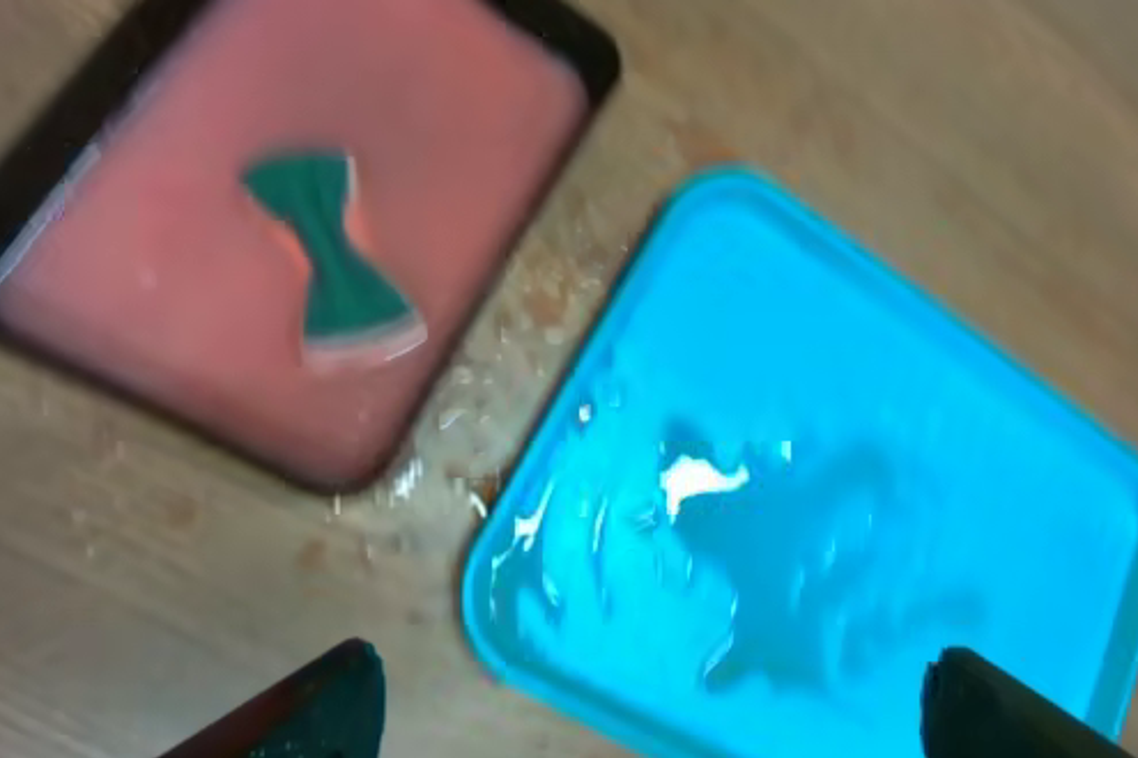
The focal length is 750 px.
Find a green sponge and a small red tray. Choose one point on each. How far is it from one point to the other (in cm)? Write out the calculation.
Green sponge: at (332, 272), depth ≈ 34.4 cm
Small red tray: at (458, 104), depth ≈ 37.9 cm
Difference in the image plane ≈ 10.5 cm
Depth difference = 37.9 - 34.4 = 3.5 cm
Distance = sqrt(difference in the image plane^2 + depth difference^2) = sqrt(10.5^2 + 3.5^2) = 11.1 cm
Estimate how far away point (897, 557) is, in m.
0.444
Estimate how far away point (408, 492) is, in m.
0.358
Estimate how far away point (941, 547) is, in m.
0.455
